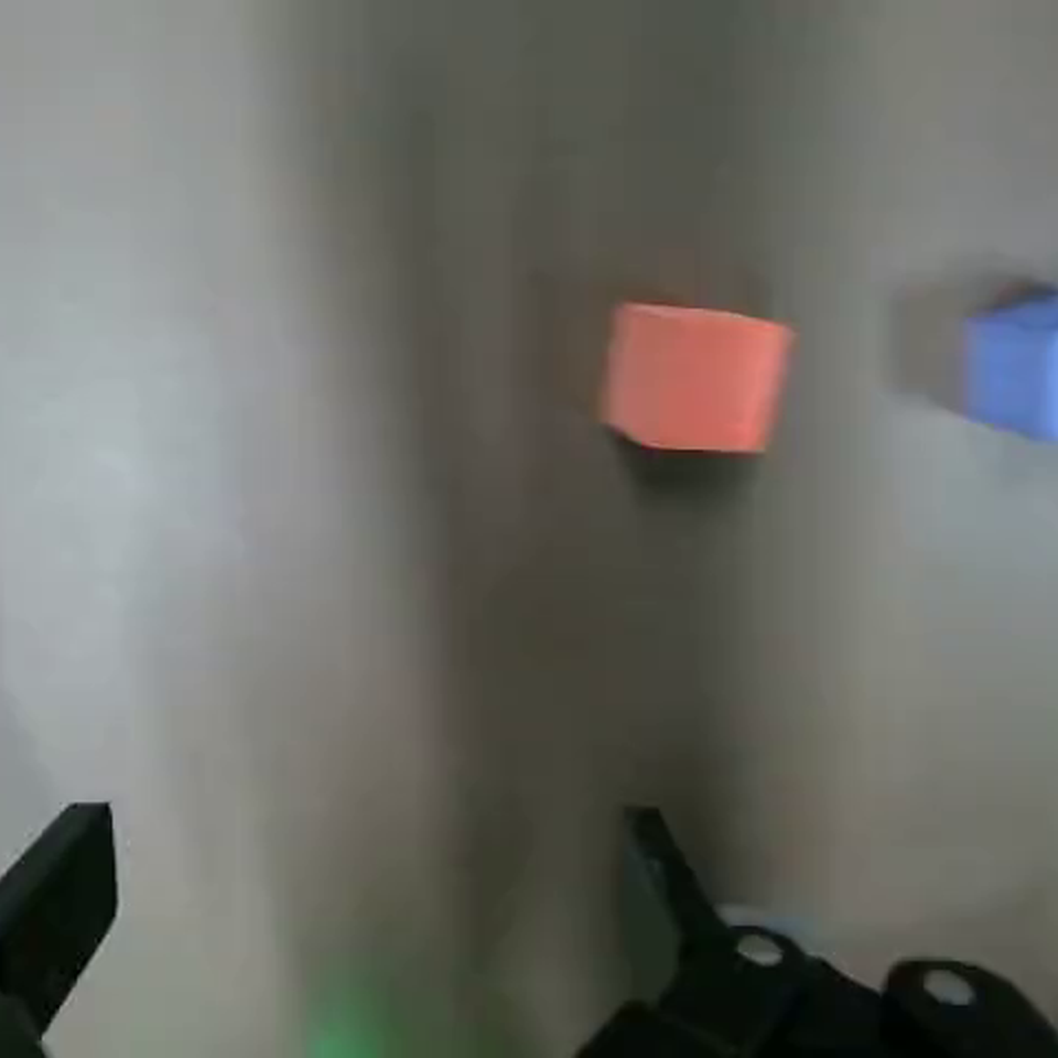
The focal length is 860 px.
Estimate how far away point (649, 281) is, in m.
0.443
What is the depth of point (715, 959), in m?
0.096
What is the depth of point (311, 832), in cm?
55.2
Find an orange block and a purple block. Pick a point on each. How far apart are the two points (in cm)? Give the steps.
Orange block: at (697, 378), depth ≈ 40.9 cm
Purple block: at (1045, 369), depth ≈ 45.4 cm
Gap across the image ≈ 20.3 cm
Depth gap = 45.4 - 40.9 = 4.5 cm
Distance = √(gap across the image² + depth gap²) = √(20.3² + 4.5²) = 20.8 cm
